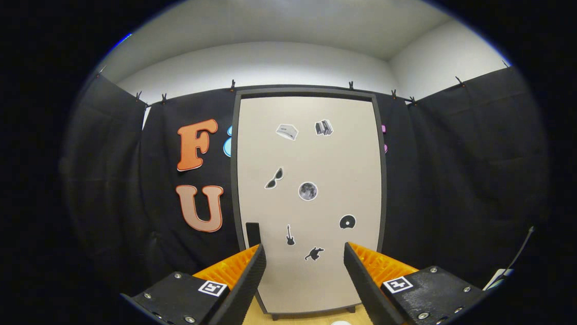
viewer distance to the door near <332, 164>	0.388 m.
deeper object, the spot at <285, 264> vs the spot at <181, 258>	The spot at <181, 258>.
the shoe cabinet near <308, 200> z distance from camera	0.373 m.
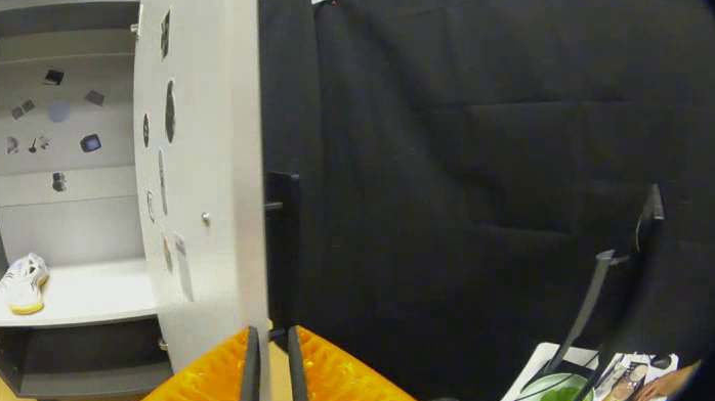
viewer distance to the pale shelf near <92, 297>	0.415 m.
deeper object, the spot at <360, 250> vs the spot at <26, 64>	The spot at <360, 250>.
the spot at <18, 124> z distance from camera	0.420 m.
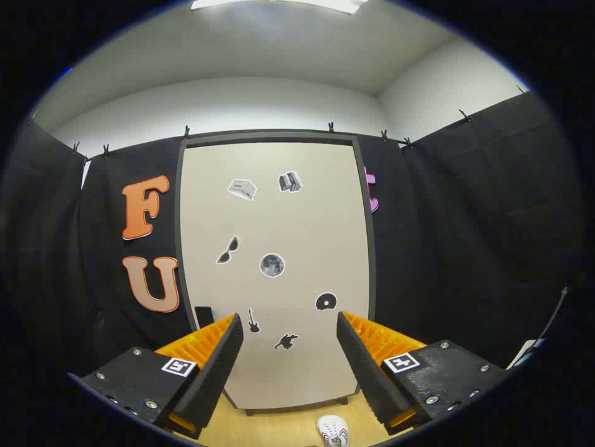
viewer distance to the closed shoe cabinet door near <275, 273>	0.347 m.
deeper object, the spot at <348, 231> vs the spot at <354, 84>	The spot at <354, 84>.
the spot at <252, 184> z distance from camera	0.369 m.
